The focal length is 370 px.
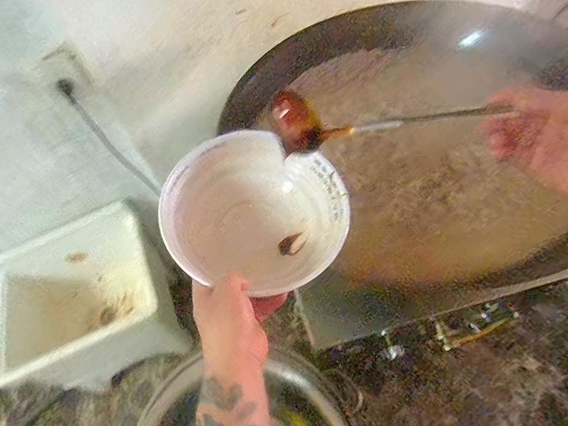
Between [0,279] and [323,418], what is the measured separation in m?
1.13

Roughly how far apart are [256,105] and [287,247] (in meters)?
0.48

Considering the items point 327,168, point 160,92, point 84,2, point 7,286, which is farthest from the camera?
point 7,286

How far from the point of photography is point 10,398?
149.8 centimetres

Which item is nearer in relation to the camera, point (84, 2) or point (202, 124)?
point (84, 2)

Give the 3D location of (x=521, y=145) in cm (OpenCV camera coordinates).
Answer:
(22.0, -6.3, 36.8)

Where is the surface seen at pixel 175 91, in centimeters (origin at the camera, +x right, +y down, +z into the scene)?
(-29.6, -33.0, 99.7)

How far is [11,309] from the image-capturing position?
3.963 feet

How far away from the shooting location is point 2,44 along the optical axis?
0.77m

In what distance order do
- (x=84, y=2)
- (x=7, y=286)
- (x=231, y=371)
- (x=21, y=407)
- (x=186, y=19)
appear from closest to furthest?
(x=231, y=371)
(x=84, y=2)
(x=186, y=19)
(x=7, y=286)
(x=21, y=407)

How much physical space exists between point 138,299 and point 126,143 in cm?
67.8

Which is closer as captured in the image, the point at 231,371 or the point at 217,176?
the point at 231,371

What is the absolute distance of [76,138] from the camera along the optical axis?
39.42 inches

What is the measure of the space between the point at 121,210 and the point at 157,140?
37.3cm

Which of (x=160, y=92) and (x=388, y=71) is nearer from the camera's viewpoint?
(x=388, y=71)

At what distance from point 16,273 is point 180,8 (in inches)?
40.55

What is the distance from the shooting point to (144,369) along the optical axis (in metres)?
1.47

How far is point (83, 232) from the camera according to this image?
129.0cm

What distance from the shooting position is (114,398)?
4.800ft

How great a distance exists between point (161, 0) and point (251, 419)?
0.90 m

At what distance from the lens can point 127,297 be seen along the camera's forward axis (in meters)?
1.40

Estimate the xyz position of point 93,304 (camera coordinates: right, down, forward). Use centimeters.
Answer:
(-73.1, 35.0, 137.5)

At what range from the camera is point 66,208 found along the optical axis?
1.23 metres
